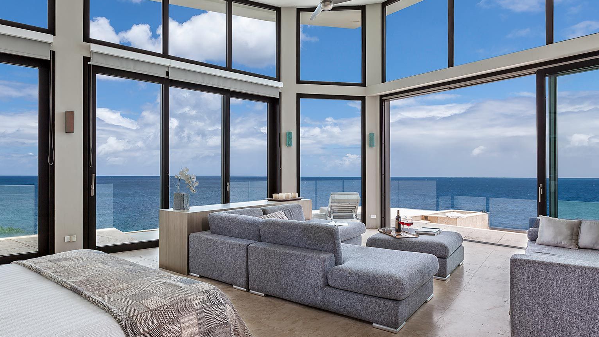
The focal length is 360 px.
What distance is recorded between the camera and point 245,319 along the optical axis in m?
2.71

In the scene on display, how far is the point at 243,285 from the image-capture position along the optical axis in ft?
11.2

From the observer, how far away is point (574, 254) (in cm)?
336

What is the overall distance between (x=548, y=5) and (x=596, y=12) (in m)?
0.57

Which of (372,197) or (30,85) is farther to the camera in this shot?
(372,197)

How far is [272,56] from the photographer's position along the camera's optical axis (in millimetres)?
7048

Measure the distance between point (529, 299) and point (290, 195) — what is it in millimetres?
3829

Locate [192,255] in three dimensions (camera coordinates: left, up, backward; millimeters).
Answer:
(1152, -946, -3861)

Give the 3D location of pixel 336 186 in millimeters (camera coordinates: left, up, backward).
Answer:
(-784, -383, -7657)

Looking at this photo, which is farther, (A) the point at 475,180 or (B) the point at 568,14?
(A) the point at 475,180

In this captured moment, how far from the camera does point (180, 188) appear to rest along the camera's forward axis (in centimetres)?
488

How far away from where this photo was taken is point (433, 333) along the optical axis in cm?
247

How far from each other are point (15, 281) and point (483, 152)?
15587mm

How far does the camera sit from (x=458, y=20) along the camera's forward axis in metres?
6.08

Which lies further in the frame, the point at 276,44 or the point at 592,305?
the point at 276,44

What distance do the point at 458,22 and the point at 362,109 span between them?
2.20 m

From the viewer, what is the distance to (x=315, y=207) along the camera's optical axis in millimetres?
7692

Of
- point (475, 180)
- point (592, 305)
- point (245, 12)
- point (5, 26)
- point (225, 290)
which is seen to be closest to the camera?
point (592, 305)

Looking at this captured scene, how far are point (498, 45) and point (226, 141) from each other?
15.2ft

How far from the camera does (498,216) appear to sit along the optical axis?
12529 millimetres

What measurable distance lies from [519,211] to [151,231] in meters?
11.8

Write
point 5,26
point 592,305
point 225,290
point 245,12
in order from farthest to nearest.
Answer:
point 245,12 → point 5,26 → point 225,290 → point 592,305

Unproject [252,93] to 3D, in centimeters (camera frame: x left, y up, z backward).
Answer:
(86, 136, -662)
